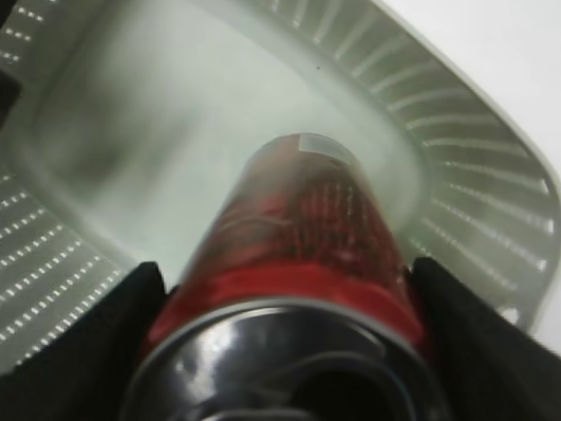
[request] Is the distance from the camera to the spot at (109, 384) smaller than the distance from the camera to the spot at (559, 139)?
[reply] yes
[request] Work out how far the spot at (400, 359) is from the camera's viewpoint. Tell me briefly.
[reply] 7.9 cm.
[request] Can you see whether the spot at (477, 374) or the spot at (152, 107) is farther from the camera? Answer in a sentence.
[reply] The spot at (152, 107) is the more distant one.
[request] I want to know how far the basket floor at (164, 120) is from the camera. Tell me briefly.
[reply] Around 25.2 cm.
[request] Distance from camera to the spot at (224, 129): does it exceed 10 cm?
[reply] yes
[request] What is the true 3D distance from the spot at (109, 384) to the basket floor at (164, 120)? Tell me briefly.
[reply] Just about 18.4 cm.
